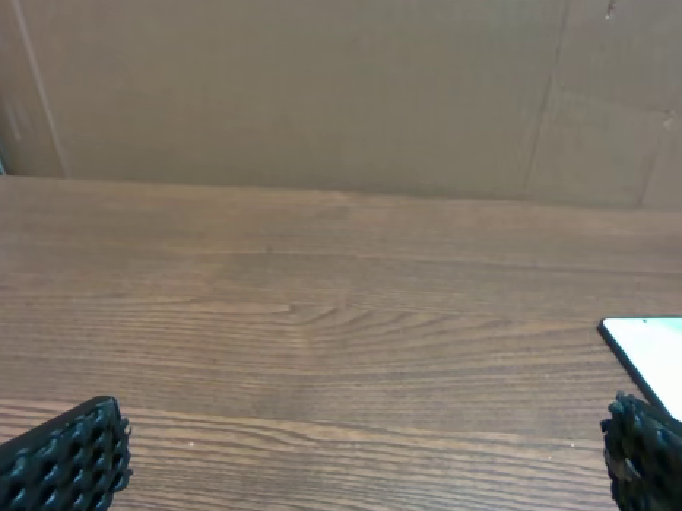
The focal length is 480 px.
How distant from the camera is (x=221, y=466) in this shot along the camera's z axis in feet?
0.91

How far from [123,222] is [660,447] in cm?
56.0

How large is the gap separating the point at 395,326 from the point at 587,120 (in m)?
0.37

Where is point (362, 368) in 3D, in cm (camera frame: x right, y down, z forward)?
(1.6, 8.2, 34.5)

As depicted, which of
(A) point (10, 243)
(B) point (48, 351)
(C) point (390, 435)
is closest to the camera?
(C) point (390, 435)

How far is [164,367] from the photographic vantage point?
0.35 meters

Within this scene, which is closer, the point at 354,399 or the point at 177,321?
the point at 354,399

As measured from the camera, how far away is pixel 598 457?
0.28 meters

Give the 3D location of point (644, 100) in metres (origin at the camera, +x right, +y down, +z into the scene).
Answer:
(0.348, -0.178, 0.530)

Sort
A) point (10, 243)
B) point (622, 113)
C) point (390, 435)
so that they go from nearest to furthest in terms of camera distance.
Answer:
point (390, 435)
point (10, 243)
point (622, 113)

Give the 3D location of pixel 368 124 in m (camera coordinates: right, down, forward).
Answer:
(0.035, -0.161, 0.586)

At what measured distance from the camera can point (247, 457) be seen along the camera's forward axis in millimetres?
282

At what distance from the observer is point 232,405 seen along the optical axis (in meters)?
0.32

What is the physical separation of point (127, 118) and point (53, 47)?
0.12 meters

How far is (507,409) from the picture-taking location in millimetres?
312

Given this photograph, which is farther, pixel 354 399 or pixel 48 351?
pixel 48 351

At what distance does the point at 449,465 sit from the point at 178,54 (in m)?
0.54

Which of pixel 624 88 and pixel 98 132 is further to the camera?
pixel 98 132

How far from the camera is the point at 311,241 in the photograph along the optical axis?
50.7 cm

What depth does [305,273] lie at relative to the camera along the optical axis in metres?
0.45

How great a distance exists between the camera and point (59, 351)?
1.187ft

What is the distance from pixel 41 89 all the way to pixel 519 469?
2.275 ft

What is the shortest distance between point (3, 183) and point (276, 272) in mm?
449
